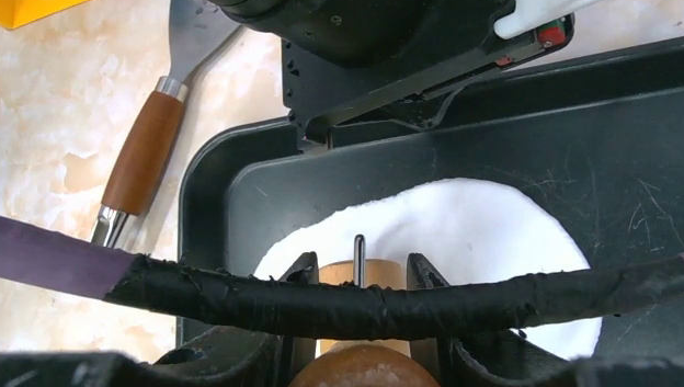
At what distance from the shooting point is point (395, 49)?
139 millimetres

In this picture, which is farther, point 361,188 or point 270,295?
point 361,188

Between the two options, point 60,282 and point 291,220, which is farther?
point 291,220

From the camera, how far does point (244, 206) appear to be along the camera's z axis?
0.289 meters

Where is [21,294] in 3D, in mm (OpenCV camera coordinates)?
(-217, 69, 336)

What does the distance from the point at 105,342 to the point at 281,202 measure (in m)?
0.142

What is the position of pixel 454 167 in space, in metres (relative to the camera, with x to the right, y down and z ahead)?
(0.060, -0.014, 0.248)

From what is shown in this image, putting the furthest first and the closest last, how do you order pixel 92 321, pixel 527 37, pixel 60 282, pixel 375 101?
pixel 92 321 > pixel 375 101 > pixel 527 37 > pixel 60 282

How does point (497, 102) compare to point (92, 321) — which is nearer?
point (497, 102)

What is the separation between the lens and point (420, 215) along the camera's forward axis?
0.783ft

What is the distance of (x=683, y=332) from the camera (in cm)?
19.4

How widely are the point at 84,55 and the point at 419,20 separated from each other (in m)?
0.320

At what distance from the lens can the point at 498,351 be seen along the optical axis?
7.6 centimetres

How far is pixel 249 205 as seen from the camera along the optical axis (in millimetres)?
288

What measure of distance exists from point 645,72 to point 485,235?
0.108 meters

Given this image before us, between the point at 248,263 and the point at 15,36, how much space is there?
0.957ft

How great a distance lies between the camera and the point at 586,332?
7.89 inches

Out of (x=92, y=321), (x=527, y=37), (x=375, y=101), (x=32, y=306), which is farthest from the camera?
(x=32, y=306)

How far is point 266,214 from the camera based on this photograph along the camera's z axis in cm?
28.2

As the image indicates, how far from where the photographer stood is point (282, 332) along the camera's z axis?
0.273 feet

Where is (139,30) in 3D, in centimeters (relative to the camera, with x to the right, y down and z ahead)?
(-14.5, -11.7, 35.2)

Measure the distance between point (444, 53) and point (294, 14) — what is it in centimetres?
4.1

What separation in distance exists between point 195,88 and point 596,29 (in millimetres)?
245
